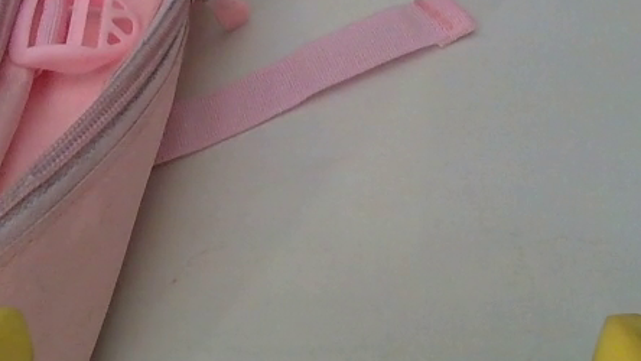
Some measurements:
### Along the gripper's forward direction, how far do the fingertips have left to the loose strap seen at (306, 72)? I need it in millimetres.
139 mm.

